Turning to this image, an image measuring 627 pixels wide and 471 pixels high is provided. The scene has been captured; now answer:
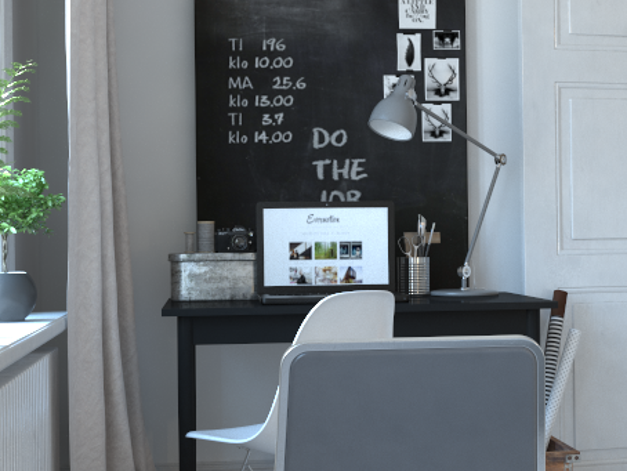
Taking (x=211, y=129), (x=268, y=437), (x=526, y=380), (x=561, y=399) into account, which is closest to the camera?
(x=526, y=380)

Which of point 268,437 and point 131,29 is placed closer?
point 268,437

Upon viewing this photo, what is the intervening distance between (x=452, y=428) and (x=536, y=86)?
247 centimetres

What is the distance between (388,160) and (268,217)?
0.58 m

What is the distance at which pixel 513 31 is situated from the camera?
14.4ft

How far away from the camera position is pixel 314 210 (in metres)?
3.93

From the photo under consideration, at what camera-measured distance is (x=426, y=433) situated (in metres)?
1.95

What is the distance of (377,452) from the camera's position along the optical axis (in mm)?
1952

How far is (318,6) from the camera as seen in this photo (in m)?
4.27

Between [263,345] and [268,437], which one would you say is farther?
[263,345]

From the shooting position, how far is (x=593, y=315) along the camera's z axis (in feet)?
14.0

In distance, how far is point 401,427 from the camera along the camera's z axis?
1946 mm

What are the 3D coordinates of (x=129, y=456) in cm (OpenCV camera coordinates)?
(-54, 65, 361)

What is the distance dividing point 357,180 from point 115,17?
101cm

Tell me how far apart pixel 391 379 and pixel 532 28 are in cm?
255

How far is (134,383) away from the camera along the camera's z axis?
394 centimetres

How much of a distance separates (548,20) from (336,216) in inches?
41.4

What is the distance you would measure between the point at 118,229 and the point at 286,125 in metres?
0.72

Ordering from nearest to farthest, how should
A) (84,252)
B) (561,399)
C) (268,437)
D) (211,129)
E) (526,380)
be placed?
1. (526,380)
2. (268,437)
3. (84,252)
4. (561,399)
5. (211,129)

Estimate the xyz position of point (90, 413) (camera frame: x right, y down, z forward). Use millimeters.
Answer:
(-625, 500, 3470)

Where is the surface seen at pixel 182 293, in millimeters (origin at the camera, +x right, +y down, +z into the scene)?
(-413, 184, 3912)

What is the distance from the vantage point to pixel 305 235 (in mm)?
3930

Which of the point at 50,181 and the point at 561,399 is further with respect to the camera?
the point at 50,181
